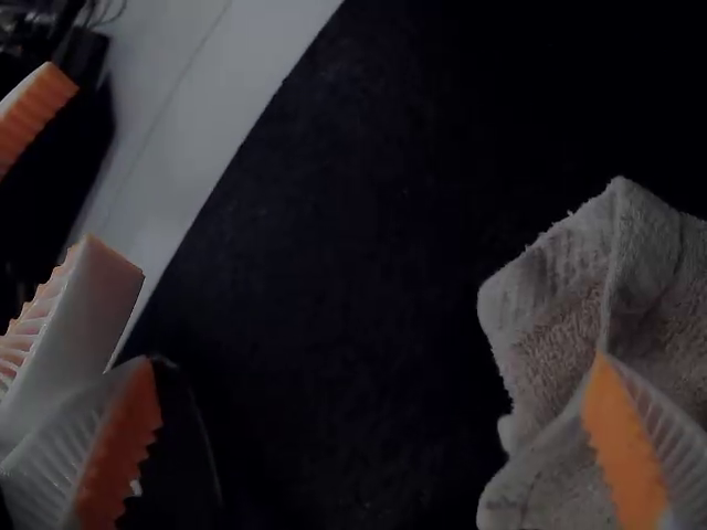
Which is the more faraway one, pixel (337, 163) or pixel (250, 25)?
pixel (250, 25)
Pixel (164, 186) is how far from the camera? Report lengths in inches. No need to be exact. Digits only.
20
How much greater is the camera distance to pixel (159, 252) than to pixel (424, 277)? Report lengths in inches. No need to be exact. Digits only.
9
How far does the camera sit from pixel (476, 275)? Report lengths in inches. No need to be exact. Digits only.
9
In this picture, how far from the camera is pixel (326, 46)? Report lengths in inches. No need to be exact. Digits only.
13
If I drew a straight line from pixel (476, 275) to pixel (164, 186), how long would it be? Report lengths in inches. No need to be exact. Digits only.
14
